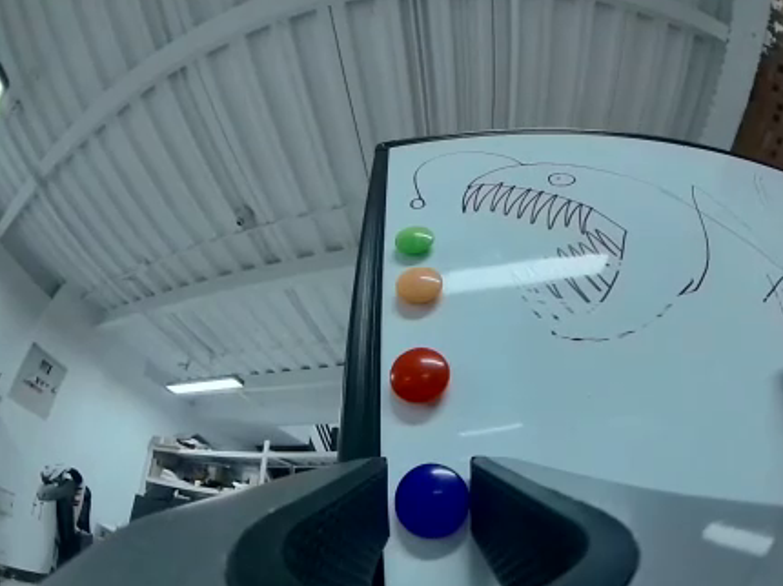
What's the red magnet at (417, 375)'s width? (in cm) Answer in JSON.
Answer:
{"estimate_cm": 2.8}
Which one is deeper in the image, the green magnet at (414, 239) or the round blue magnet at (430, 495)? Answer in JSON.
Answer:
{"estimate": "green magnet"}
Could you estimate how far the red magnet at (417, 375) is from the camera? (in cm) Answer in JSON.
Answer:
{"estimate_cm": 12.8}
